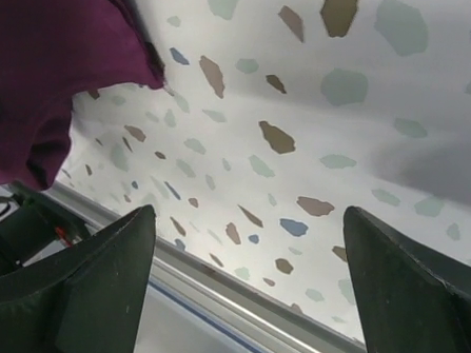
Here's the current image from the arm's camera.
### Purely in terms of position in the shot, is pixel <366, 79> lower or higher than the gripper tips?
higher

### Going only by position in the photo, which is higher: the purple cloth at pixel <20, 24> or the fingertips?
the purple cloth at pixel <20, 24>

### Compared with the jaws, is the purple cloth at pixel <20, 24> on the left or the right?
left

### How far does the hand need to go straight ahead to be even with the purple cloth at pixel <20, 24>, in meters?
0.101

